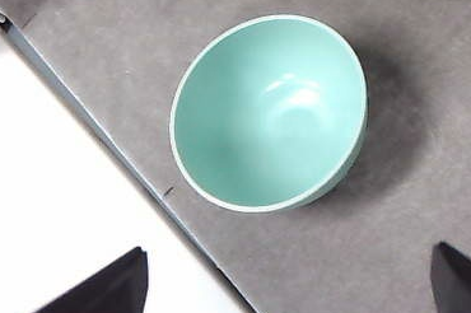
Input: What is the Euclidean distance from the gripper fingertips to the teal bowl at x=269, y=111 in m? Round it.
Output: 0.26
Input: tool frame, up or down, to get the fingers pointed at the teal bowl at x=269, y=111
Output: down
